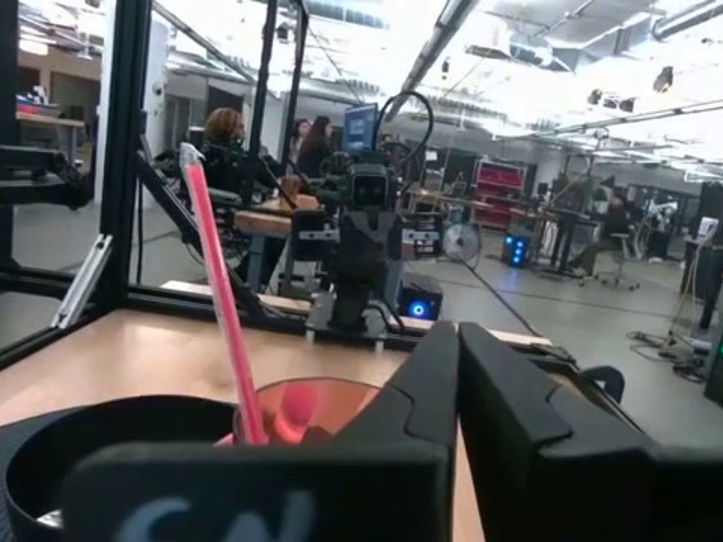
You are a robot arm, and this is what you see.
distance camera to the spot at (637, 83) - 4.648 m
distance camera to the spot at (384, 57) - 4.930 m
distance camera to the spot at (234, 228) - 2.067 m
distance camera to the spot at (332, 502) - 0.035 m
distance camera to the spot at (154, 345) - 0.696 m
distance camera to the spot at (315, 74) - 5.093 m
